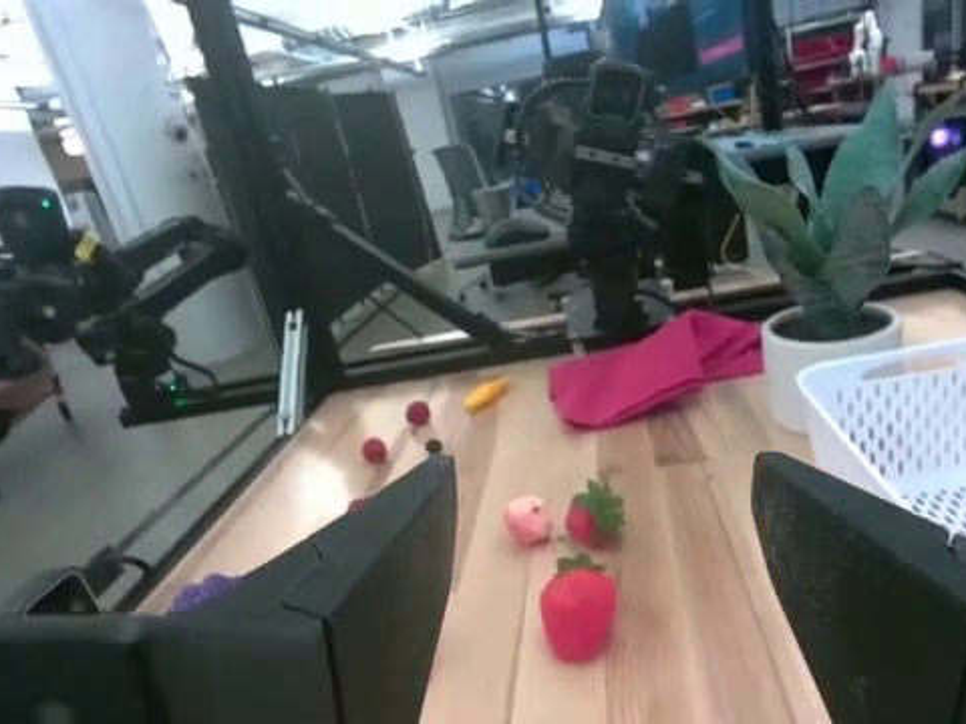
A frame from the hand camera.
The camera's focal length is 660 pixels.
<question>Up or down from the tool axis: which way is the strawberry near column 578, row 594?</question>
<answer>Down.</answer>
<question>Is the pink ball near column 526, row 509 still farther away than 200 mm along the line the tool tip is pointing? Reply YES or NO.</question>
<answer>YES.</answer>
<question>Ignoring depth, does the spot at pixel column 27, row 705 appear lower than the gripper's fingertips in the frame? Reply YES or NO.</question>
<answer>YES.</answer>
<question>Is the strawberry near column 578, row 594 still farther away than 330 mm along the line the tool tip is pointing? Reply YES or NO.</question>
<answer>NO.</answer>
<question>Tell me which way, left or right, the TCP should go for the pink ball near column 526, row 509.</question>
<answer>Left.</answer>
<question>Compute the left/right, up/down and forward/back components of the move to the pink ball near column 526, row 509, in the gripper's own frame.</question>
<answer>Left: 22 mm / down: 178 mm / forward: 264 mm.</answer>
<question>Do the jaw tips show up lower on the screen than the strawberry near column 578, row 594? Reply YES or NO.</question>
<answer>NO.</answer>
